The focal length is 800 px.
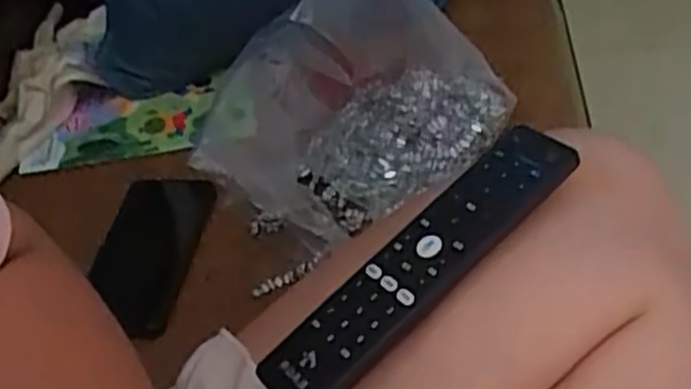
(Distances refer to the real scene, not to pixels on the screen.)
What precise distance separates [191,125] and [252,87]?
166 millimetres

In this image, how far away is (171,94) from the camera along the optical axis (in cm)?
86.3

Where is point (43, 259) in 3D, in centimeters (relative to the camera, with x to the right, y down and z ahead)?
(-10.5, 2.4, 29.1)

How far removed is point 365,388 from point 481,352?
0.169 ft

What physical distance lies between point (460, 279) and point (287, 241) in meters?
0.37

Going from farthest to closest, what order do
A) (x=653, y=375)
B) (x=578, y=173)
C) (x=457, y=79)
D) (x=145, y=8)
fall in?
(x=145, y=8), (x=457, y=79), (x=578, y=173), (x=653, y=375)

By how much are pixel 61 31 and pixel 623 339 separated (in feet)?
2.55

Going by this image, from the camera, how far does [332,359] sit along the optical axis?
0.33 meters

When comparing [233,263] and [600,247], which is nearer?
[600,247]

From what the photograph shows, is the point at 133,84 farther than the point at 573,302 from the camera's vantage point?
Yes

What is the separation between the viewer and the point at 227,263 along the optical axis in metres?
0.69

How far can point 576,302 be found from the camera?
33.9 centimetres

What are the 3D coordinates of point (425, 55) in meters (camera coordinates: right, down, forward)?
(0.074, -0.125, 0.736)

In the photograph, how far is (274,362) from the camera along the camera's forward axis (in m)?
0.34

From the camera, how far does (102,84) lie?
2.816 ft

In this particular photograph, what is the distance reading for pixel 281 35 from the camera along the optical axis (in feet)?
2.09

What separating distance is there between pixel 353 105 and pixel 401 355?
17.12 inches

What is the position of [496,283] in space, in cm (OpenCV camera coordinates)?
(6.4, 3.8, 33.3)

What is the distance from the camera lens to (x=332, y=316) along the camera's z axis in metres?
0.35

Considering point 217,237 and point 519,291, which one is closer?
point 519,291

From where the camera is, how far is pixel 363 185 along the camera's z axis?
701 mm

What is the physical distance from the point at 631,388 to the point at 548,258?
0.217 feet

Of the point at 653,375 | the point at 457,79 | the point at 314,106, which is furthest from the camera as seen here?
the point at 457,79
